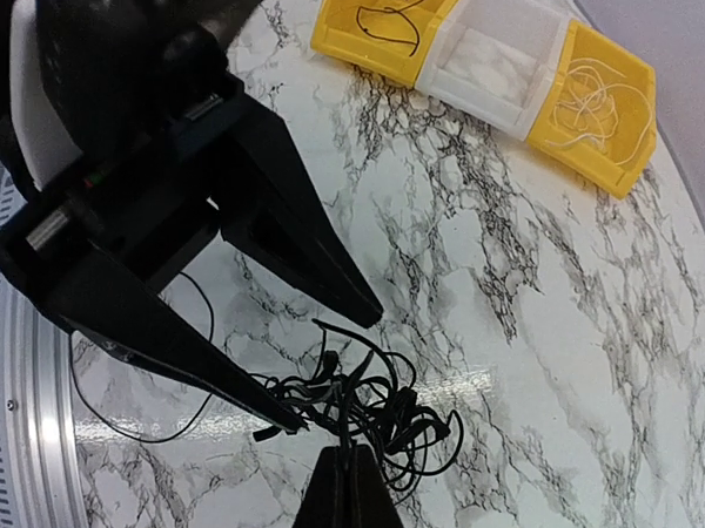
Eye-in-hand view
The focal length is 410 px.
> what is distance of the surface at (595, 47) to the camera
Options: 55 cm | 36 cm
36 cm
> Quick check: how far is the surface at (95, 322) from the surface at (595, 47)?
Options: 52 cm | 82 cm | 208 cm | 131 cm
52 cm
> Can you estimate how far the surface at (250, 270) is from the surface at (64, 235)?
Options: 23 cm | 33 cm | 48 cm
23 cm
